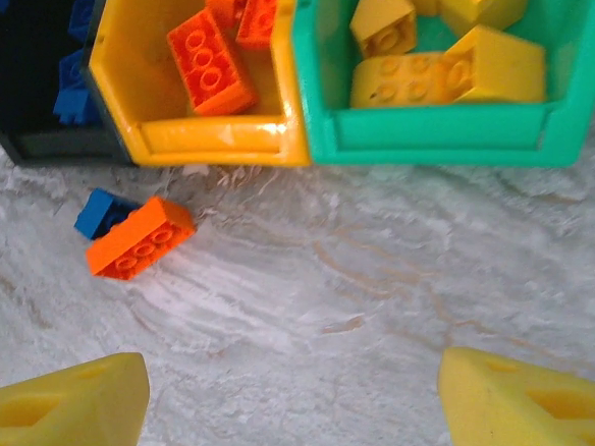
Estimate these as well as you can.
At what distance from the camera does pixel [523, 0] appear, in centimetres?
Pixel [523, 0] sits about 20.5 cm away.
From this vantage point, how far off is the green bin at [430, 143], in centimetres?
The green bin at [430, 143] sits about 18.7 cm away.
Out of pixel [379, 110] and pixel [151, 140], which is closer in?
The closer one is pixel [379, 110].
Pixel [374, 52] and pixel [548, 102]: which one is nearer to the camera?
It's pixel [548, 102].
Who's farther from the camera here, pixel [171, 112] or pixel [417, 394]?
Pixel [171, 112] is further.
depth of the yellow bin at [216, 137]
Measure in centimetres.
Around 22.6 cm.
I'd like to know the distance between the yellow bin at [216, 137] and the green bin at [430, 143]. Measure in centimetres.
Estimated: 11.6 cm.
